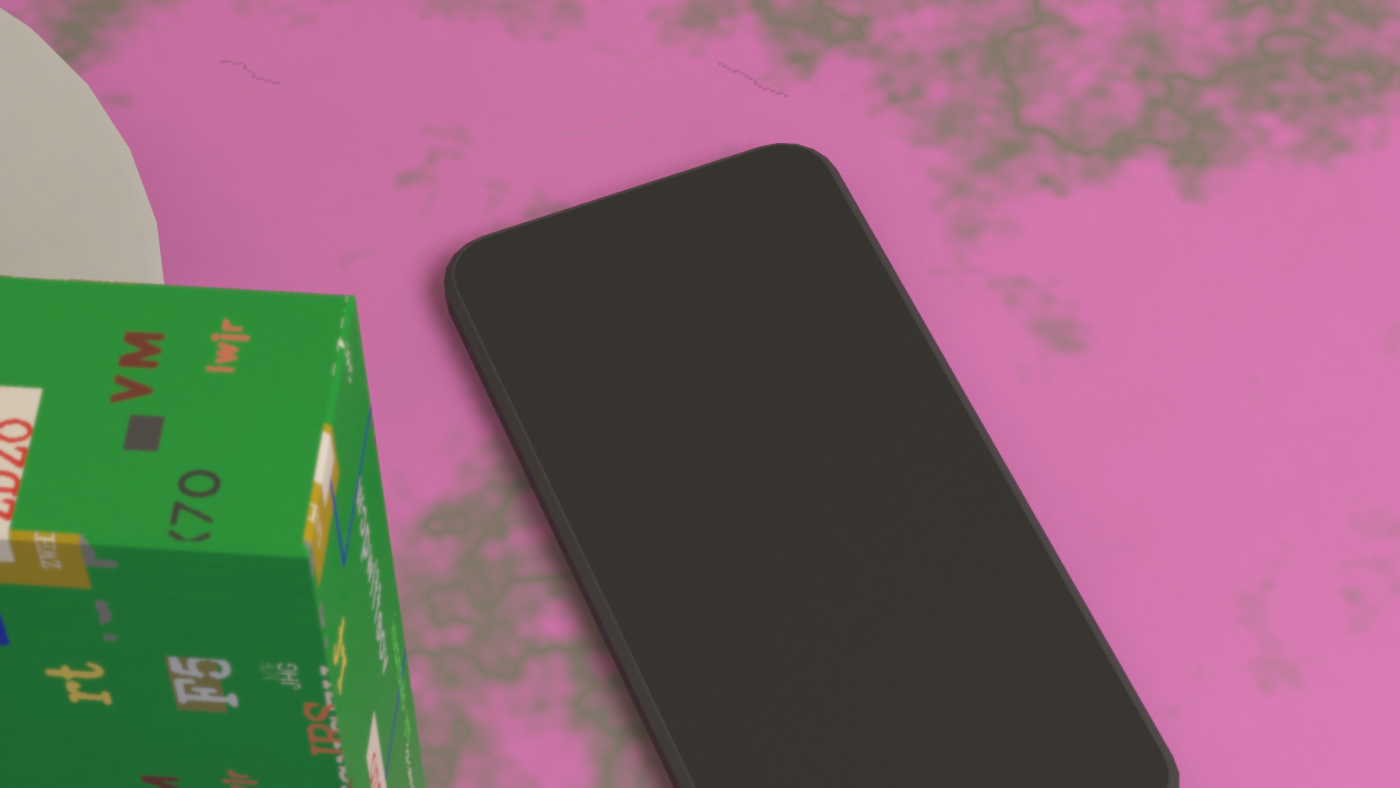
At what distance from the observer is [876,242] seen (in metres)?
0.661

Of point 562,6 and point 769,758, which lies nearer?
point 769,758

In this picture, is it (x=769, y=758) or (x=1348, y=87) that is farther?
(x=1348, y=87)

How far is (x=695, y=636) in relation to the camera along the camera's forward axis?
1.999 feet

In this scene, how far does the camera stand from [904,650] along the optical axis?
60.7 centimetres

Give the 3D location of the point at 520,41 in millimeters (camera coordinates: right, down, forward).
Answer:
(-34, -67, 701)

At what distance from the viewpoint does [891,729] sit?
0.598m

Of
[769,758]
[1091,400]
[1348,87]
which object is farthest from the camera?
[1348,87]

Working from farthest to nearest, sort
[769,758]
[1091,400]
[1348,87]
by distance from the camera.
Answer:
[1348,87] > [1091,400] > [769,758]

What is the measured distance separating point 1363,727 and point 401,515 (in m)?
0.168

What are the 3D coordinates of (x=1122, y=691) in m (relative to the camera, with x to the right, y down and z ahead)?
(0.069, 0.049, 0.602)

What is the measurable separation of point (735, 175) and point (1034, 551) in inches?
3.84

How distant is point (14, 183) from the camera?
26.14 inches

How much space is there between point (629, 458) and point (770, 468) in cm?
2.4

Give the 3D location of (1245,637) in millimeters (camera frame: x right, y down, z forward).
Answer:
(92, 41, 617)

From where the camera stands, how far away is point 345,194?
67.9 centimetres

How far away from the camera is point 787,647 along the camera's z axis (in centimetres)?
60.8

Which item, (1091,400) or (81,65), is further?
(81,65)

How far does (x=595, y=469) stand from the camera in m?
0.630

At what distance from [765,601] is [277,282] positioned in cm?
11.7

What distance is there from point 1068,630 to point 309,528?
21.0 cm

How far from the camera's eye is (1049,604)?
61.2 cm

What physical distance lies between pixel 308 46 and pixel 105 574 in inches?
11.09
